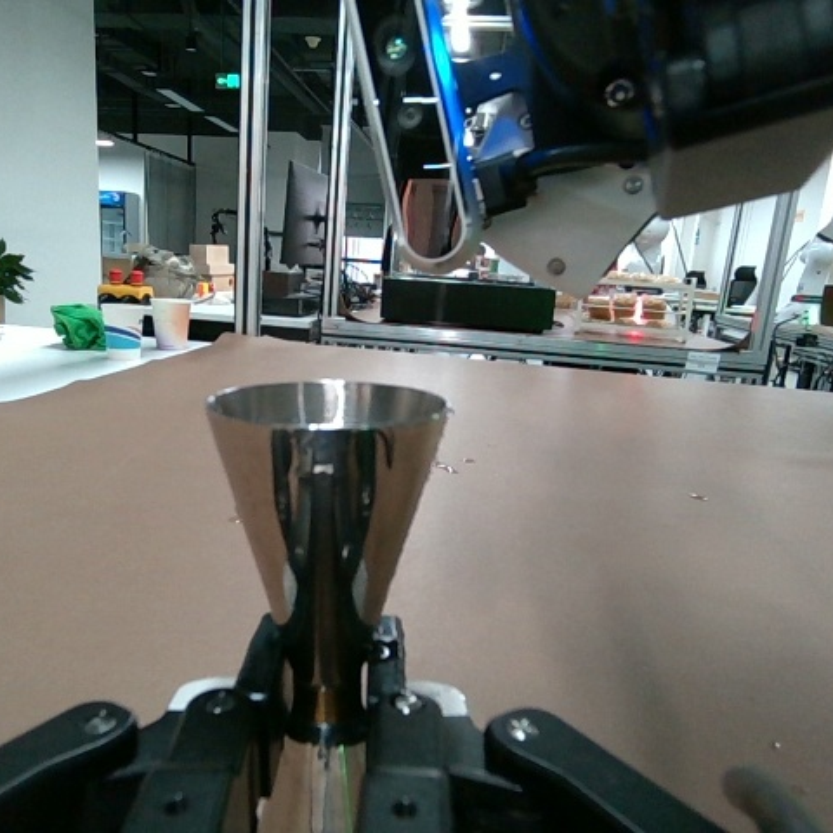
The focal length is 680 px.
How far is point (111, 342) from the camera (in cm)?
109.5
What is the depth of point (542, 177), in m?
0.22
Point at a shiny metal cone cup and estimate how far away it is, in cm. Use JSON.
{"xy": [328, 459], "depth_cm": 10.9}
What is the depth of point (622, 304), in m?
2.06
